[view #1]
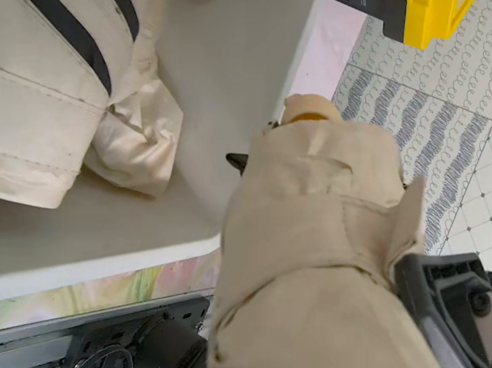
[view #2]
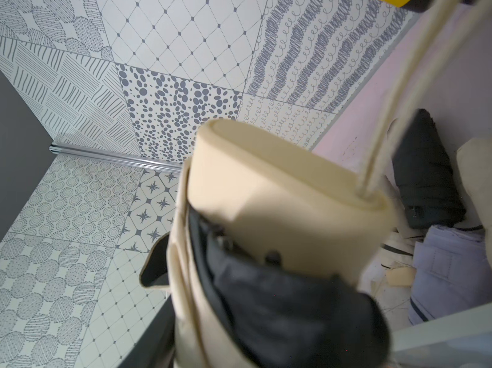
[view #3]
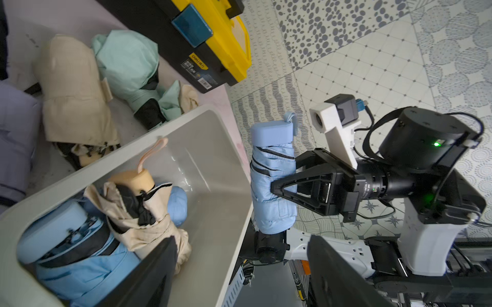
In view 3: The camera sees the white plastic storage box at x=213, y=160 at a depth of 37 cm.
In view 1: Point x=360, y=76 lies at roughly 78 cm from the camera.
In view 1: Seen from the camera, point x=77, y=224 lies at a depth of 25 cm.
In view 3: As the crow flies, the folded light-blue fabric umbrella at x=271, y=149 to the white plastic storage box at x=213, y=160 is 18 cm.
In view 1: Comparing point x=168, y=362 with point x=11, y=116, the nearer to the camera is point x=11, y=116.
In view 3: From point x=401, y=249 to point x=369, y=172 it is 24 cm.
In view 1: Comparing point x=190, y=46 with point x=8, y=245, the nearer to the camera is point x=8, y=245.
